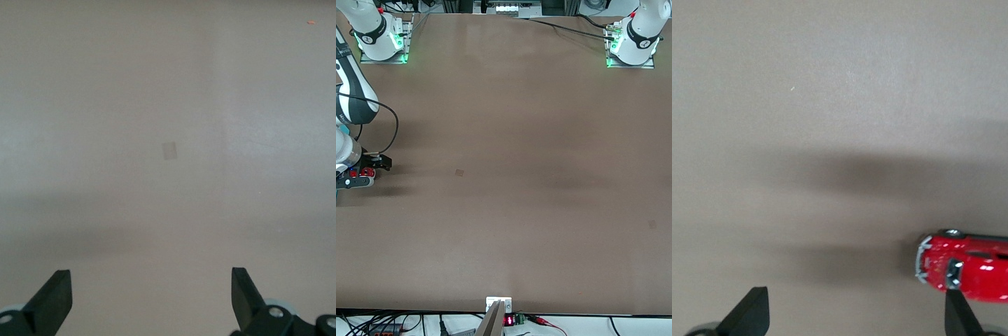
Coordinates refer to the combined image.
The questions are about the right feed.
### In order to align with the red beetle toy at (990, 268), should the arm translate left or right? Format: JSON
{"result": "right"}

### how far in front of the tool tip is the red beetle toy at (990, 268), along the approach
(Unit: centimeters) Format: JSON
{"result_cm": 4.9}

